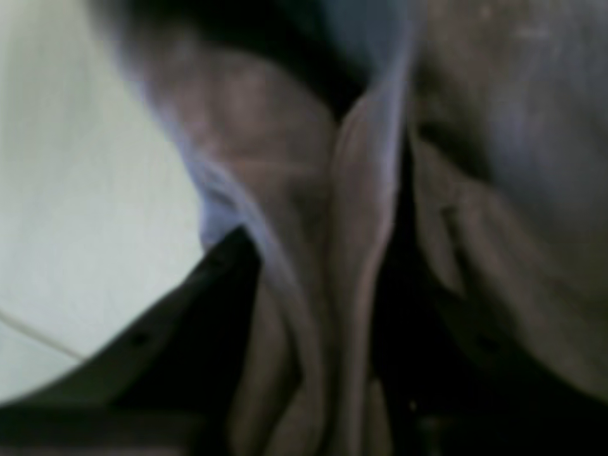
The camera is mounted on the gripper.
Seen from the camera, the spot at (x=9, y=156) lies at a depth of 7.3 inches.
The straight-line distance between the spot at (x=23, y=208) and the spot at (x=127, y=132) is 3.2 inches.
In this image, the depth of the spot at (x=127, y=132) is roughly 6.3 inches.
From where the picture was taken, the spot at (x=128, y=256) is about 6.5 inches away.
The distance between the camera and the spot at (x=23, y=208) comes out to 7.3 inches.
The spot at (x=87, y=338) has a depth from the camera of 7.0 inches.
